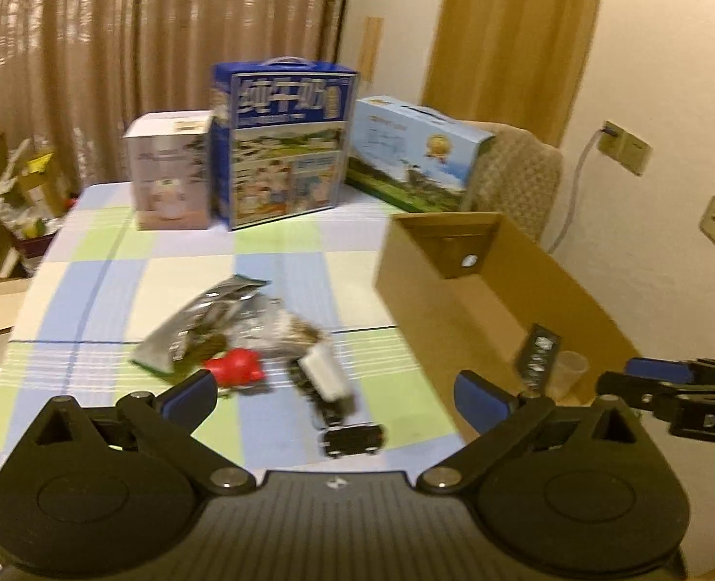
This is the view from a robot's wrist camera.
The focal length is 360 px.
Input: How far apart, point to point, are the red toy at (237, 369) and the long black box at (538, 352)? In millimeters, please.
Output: 348
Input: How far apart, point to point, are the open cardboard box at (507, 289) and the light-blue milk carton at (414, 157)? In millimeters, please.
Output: 316
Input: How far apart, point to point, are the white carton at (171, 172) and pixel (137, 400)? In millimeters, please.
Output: 528
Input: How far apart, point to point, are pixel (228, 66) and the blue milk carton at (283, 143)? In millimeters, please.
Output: 160
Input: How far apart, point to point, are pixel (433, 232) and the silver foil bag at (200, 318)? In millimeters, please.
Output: 342
